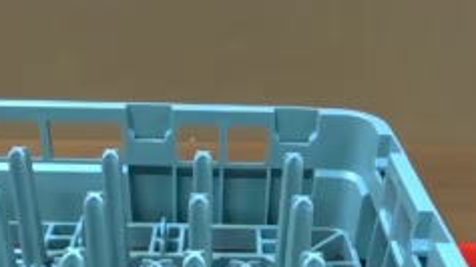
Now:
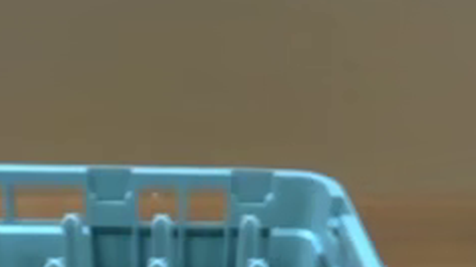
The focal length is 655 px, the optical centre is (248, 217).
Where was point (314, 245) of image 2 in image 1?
[359, 187]
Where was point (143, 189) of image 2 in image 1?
[183, 127]
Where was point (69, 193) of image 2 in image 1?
[108, 130]
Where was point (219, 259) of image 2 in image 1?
[261, 201]
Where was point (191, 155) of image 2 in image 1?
[231, 97]
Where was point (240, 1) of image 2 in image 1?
out of view
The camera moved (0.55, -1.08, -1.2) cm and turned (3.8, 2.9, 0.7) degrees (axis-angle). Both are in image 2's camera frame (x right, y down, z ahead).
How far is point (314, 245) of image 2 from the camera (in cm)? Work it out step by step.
In image 1: (359, 187)
Lens distortion: small
Without the rotation = (359, 187) rotated by (-3.8, -2.9, -0.7) degrees = (325, 229)
Disparity in y = 229 - 245 = -16 px
Pixels from centre = 229 - 217 = 12 px
Depth = (focal length * move down - pixels from centre * move ahead) / disparity = (655 * (-1.08) - 12 * (-1.2)) / (-16) = (-707.4 - (-14.4)) / (-16) = -693 / (-16) = 43.3 cm
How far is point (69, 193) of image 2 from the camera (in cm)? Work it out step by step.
In image 1: (108, 130)
Lens distortion: small
Without the rotation = (108, 130) rotated by (-3.8, -2.9, -0.7) degrees = (73, 175)
Disparity in y = 175 - 193 = -18 px
Pixels from centre = 175 - 217 = -42 px
Depth = (focal length * move down - pixels from centre * move ahead) / disparity = (655 * (-1.08) - (-42) * (-1.2)) / (-18) = (-707.4 - 50.4) / (-18) = -757.8 / (-18) = 42.1 cm
